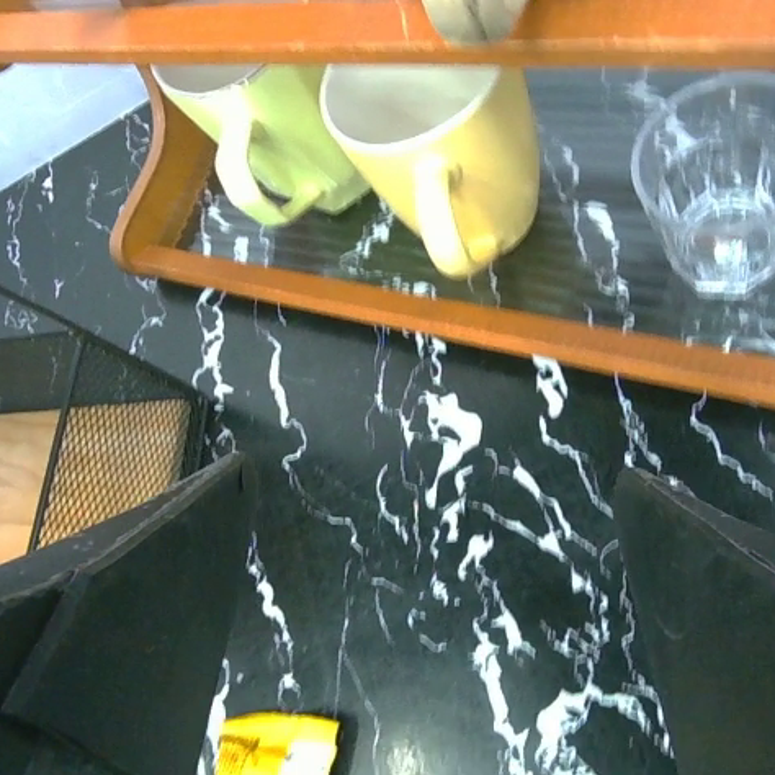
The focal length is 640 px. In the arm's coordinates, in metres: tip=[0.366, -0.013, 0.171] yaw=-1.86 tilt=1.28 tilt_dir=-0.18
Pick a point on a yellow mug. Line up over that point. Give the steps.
Yellow mug: at (440, 138)
Where the gripper would land: (554, 567)
Gap right in the image ≈ -0.008 m
Gap up in the image ≈ 0.138 m
Image right, in the arm's axes = (cos(yaw), sin(yaw)) = (cos(-1.86), sin(-1.86)) = (-0.285, -0.958)
Image up, in the arm's axes = (-sin(yaw), cos(yaw)) = (0.958, -0.285)
Move = gap right × image right + gap up × image up = -0.008 × (-0.285, -0.958) + 0.138 × (0.958, -0.285) = (0.134, -0.032) m
Goal = tip + move = (0.366, -0.013) + (0.134, -0.032) = (0.500, -0.045) m
Distance to move = √(0.134² + (-0.032)²) = 0.138 m
Lined up to begin with (within 0.02 m)? 0.138 ≥ 0.02, so no
